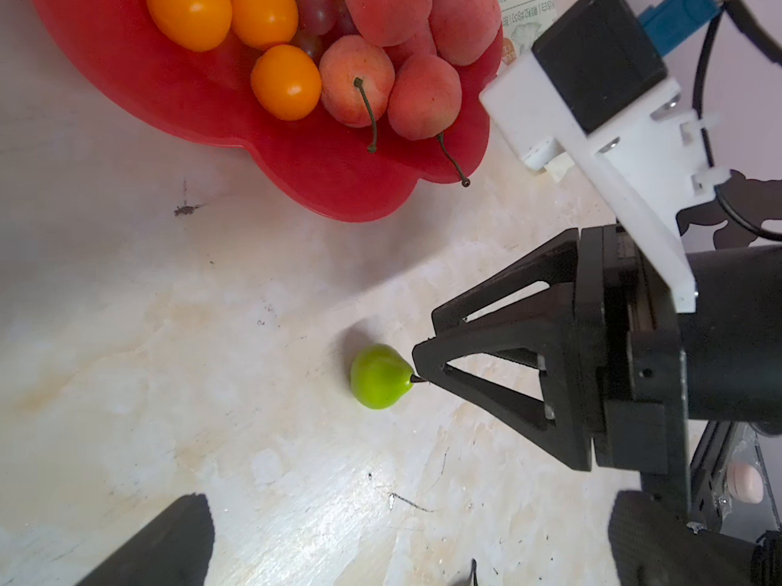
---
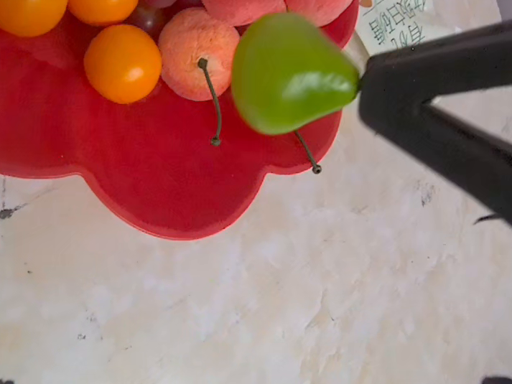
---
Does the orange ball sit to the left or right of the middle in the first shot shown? Left.
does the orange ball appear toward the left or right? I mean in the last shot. Left.
